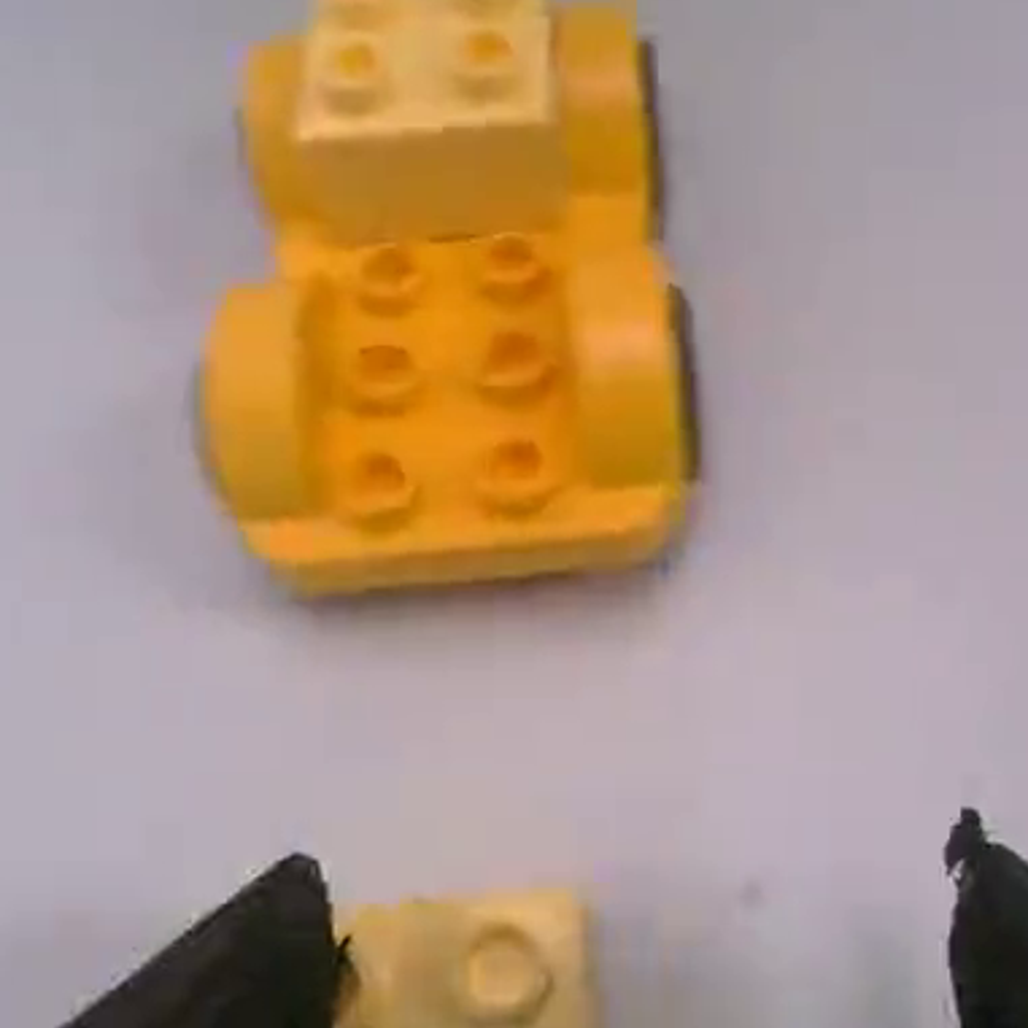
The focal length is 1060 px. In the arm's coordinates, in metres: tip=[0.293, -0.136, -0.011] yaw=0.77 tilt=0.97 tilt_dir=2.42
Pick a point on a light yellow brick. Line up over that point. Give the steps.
Light yellow brick: pixel (430, 125)
Spot straight below the gripper: (671, 950)
Gap right in the picture ≈ -0.025 m
Gap up in the picture ≈ 0.090 m
Picture right, in the arm's axes = (cos(yaw), sin(yaw)) = (cos(0.77), sin(0.77)) = (0.718, 0.696)
Picture up, in the arm's axes = (-sin(yaw), cos(yaw)) = (-0.696, 0.718)
Move = gap right · picture right + gap up · picture up = -0.025 · (0.718, 0.696) + 0.090 · (-0.696, 0.718) = (-0.081, 0.047) m
Goal = tip + move = (0.293, -0.136) + (-0.081, 0.047) = (0.212, -0.089) m
Distance to move = √((-0.081)² + 0.047²) = 0.094 m
Lined up already (within 0.02 m)? 0.094 ≥ 0.02, so no
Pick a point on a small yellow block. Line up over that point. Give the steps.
Small yellow block: pixel (468, 1015)
Spot straight below the gripper: (671, 950)
Gap right in the picture ≈ -0.019 m
Gap up in the picture ≈ -0.008 m
Picture right, in the arm's axes = (cos(yaw), sin(yaw)) = (cos(0.77), sin(0.77)) = (0.718, 0.696)
Picture up, in the arm's axes = (-sin(yaw), cos(yaw)) = (-0.696, 0.718)
Move = gap right · picture right + gap up · picture up = -0.019 · (0.718, 0.696) + (-0.008) · (-0.696, 0.718) = (-0.008, -0.019) m
Goal = tip + move = (0.293, -0.136) + (-0.008, -0.019) = (0.285, -0.155) m
Distance to move = √((-0.008)² + (-0.019)²) = 0.021 m
Lined up already (within 0.02 m)? 0.021 ≥ 0.02, so no
